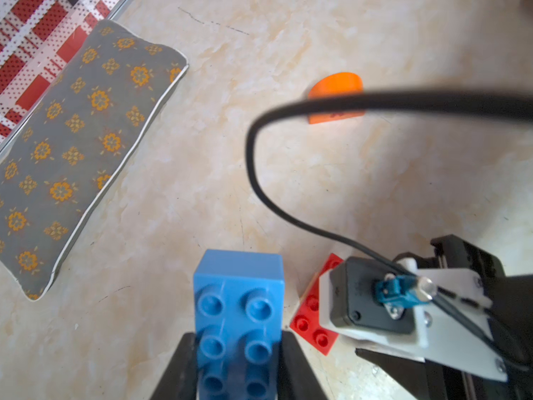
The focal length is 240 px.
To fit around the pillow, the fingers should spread 143mm.
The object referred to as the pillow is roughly 334mm long.
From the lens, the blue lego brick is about 79mm away.
